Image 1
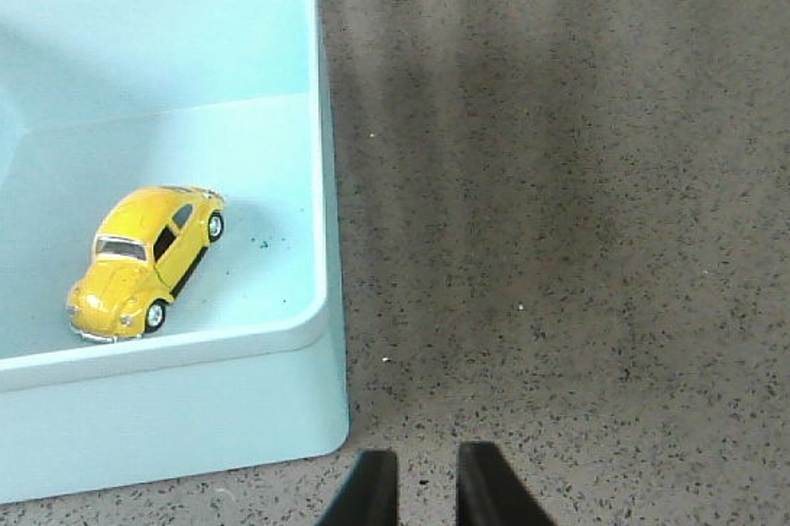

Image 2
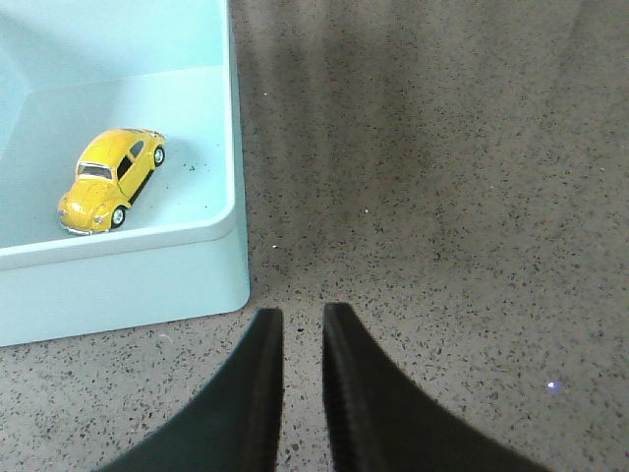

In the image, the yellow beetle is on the left.
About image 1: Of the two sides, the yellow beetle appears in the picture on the left.
